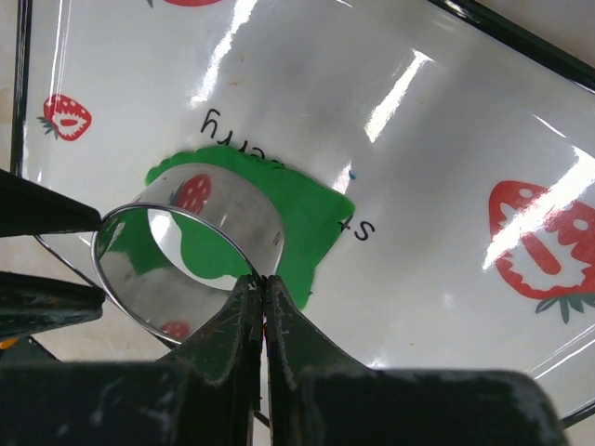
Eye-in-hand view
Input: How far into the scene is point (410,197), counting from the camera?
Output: 18.9 centimetres.
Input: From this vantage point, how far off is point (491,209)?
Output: 17.8 centimetres.
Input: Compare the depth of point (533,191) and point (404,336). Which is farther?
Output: Point (404,336).
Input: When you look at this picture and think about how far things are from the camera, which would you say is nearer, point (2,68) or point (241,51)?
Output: Point (241,51).
